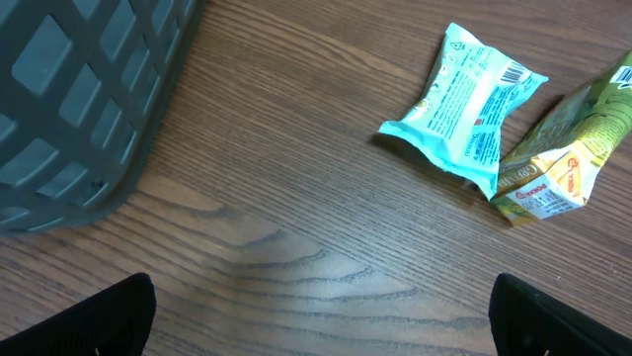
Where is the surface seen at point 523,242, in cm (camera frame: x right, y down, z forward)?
(14.3, 4.4, 22.1)

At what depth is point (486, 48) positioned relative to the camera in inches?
9.70

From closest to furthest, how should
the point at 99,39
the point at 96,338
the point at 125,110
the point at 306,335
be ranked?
the point at 96,338 → the point at 99,39 → the point at 125,110 → the point at 306,335

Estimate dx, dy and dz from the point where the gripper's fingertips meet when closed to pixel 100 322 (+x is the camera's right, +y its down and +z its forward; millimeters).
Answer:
(-49, -1, -23)

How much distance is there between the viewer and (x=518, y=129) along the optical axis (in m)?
0.253

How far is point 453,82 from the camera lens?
23.0 cm

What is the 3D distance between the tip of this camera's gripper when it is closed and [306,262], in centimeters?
11.0

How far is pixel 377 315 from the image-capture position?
0.645 ft

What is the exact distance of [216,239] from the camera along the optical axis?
202mm

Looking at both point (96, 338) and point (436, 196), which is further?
point (436, 196)

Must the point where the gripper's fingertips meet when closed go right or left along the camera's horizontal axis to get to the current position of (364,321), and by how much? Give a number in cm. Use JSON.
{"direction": "right", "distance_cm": 3.0}

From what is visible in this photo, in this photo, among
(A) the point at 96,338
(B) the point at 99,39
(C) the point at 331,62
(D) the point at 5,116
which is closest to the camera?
(A) the point at 96,338

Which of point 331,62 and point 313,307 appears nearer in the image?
point 313,307

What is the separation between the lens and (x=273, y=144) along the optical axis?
8.97 inches

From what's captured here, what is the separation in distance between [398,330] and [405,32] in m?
0.236

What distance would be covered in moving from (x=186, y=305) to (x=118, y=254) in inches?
2.05

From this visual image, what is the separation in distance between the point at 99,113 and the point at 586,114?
27.1cm

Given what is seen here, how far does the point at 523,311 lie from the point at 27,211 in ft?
0.548

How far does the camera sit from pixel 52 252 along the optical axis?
7.49 inches

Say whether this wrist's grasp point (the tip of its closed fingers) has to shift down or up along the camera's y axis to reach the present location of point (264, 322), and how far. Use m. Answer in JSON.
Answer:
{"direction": "down", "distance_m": 0.051}

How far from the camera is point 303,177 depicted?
0.222 m

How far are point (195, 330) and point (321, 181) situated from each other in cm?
11.9

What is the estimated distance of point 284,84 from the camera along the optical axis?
9.68 inches

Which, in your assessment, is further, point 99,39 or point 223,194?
point 223,194

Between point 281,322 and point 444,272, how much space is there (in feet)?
0.358

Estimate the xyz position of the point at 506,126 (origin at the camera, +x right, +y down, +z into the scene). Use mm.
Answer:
(150, -42, 253)

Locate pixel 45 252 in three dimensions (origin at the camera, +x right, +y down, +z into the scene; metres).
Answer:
(-0.163, 0.044, 0.190)
